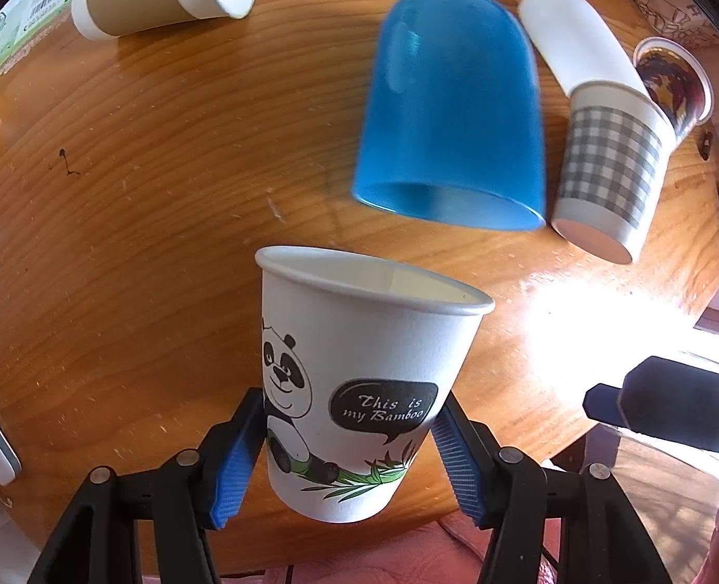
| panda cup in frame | yes |
